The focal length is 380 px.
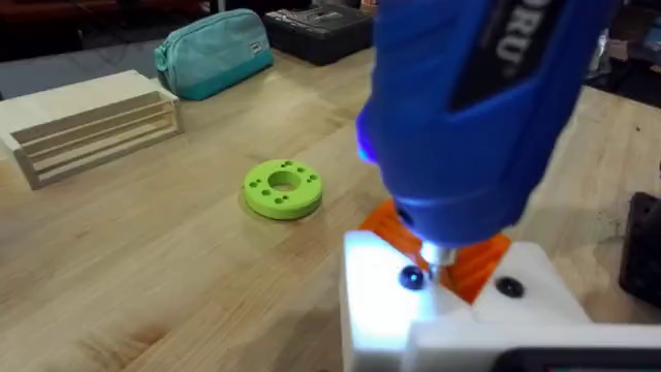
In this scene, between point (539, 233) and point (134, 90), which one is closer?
point (539, 233)

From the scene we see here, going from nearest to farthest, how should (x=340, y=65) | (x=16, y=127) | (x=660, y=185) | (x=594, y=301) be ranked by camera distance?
(x=594, y=301), (x=16, y=127), (x=660, y=185), (x=340, y=65)

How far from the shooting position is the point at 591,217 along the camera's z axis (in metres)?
0.463

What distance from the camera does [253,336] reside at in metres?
0.300

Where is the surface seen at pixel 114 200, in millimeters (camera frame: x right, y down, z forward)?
(-227, 12, 401)

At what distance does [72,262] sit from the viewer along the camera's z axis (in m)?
0.336

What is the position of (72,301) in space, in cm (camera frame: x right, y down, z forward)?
(-20.8, 9.1, 30.7)

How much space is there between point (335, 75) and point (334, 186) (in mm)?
335

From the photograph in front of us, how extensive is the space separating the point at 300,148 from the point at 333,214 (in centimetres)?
13.4

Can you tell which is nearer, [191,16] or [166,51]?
[166,51]

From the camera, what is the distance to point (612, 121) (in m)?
0.687

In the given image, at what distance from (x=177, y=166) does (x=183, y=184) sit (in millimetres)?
37

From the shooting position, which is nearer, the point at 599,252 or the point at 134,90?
the point at 599,252

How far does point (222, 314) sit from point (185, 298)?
0.036 metres

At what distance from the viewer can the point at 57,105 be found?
43.8cm

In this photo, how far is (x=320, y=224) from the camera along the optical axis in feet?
1.328

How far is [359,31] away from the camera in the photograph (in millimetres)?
802

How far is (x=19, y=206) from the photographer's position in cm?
38.2

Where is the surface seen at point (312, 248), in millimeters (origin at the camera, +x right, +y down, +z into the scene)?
(-15, 59, 377)

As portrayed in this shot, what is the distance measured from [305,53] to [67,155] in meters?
0.463

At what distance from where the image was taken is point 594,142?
2.030 feet

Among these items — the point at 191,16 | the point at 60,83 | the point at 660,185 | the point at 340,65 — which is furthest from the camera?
the point at 191,16

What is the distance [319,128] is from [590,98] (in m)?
0.586
